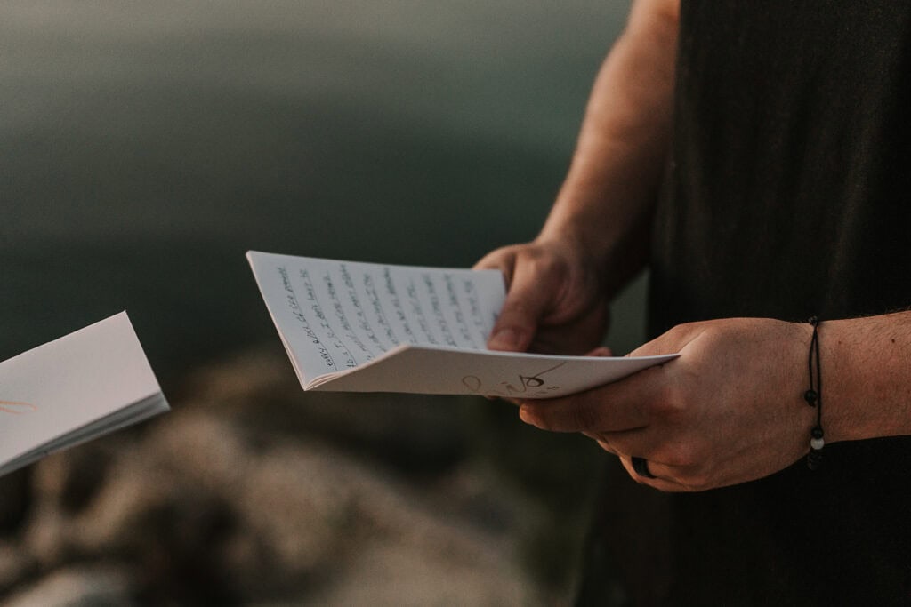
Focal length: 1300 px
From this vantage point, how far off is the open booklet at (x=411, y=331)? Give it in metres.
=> 0.637 m
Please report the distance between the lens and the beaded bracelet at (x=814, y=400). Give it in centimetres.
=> 56.7 cm
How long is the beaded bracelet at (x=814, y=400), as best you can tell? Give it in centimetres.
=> 6.6 cm
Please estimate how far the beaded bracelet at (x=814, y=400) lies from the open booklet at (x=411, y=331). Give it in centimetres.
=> 19.4 cm
